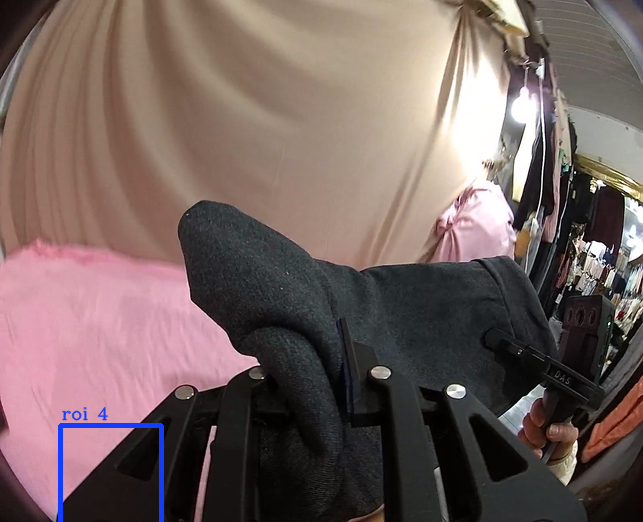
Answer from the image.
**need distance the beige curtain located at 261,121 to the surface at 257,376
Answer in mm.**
~509 mm

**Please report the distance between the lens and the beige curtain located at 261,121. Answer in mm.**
~450 mm

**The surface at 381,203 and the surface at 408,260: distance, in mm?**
~283 mm

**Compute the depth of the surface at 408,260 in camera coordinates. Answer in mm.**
~888 mm

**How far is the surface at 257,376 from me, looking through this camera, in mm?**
~82 mm

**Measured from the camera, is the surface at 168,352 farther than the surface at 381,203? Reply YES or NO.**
NO

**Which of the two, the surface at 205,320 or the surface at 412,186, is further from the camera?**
the surface at 412,186

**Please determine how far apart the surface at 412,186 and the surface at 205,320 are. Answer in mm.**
~702 mm

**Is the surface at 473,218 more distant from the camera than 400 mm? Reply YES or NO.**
YES

